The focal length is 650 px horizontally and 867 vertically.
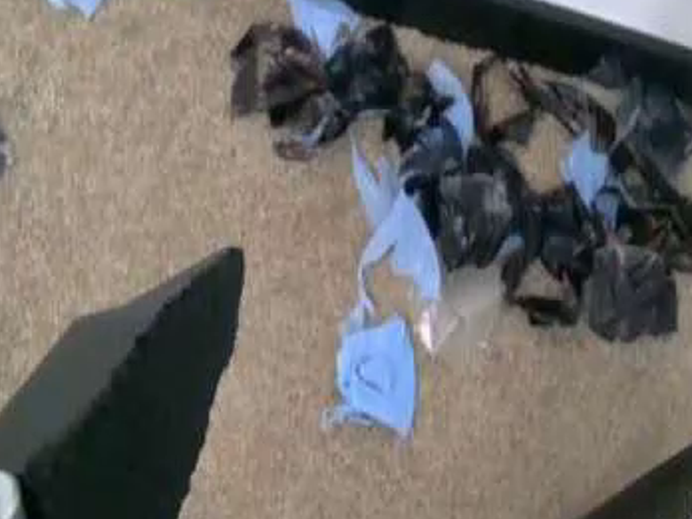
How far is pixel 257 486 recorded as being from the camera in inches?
15.86

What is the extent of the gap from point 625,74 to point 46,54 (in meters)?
0.434

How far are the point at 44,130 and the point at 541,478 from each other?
1.224 feet

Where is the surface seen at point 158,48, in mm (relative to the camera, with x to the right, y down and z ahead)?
(-128, -110, 479)

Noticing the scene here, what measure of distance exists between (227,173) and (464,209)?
166mm

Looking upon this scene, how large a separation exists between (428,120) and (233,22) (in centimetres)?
15.2

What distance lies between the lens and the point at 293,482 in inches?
16.00

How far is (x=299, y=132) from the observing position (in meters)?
0.473

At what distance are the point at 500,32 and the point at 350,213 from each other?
0.166m

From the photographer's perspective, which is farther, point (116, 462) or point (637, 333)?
point (637, 333)

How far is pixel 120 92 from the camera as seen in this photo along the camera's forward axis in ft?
1.529

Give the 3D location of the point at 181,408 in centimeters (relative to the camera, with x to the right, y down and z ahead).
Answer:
(-2.6, 1.8, 10.8)

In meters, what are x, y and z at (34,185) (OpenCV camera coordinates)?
(-0.192, -0.034, 0.439)

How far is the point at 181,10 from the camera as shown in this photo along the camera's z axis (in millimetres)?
490

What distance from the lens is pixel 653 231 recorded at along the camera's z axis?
48.3 cm

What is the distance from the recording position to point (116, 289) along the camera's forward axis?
42.6 centimetres

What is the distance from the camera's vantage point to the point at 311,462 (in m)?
0.411

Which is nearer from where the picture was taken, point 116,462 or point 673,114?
point 116,462

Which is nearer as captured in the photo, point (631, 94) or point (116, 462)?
point (116, 462)

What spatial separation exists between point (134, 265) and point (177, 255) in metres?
0.026

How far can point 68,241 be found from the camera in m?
0.432
